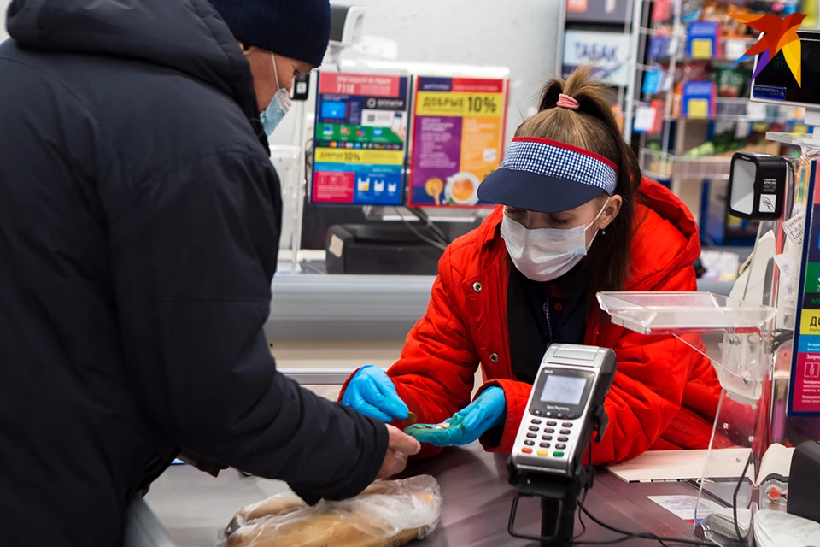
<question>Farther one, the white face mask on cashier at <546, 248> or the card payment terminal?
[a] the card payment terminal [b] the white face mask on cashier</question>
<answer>b</answer>
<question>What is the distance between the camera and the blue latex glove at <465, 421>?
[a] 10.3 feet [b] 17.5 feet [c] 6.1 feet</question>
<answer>c</answer>
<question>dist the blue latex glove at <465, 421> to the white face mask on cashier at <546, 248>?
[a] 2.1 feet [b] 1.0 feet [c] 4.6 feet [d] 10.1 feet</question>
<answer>b</answer>
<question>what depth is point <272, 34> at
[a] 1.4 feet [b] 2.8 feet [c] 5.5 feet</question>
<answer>c</answer>
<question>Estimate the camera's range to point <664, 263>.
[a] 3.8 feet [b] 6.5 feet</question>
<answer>b</answer>
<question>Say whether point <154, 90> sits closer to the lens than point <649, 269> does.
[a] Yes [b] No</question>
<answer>a</answer>
